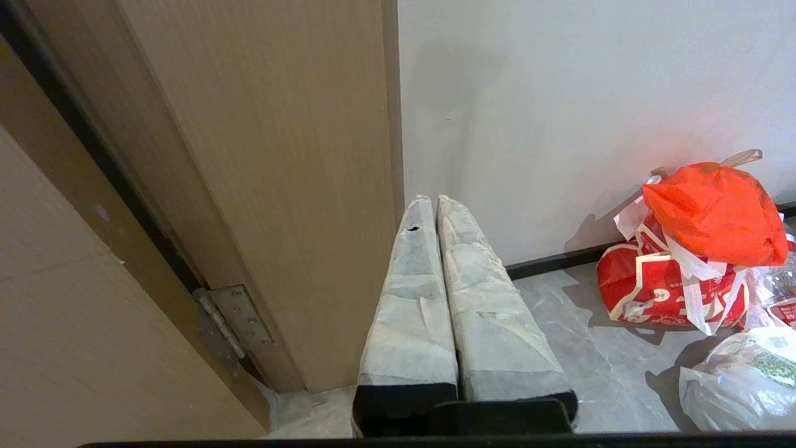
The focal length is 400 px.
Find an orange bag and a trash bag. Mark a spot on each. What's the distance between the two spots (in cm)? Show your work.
Orange bag: pixel (711, 206), depth ≈ 62.4 cm
Trash bag: pixel (739, 386), depth ≈ 60.7 cm
Difference in the image plane ≈ 27.5 cm
Depth difference = 62.4 - 60.7 = 1.7 cm
Total distance = √(difference in the image plane² + depth difference²) = √(27.5² + 1.7²) = 27.6 cm
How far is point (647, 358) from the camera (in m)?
0.772
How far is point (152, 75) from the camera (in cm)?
30.2
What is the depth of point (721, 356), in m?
0.684
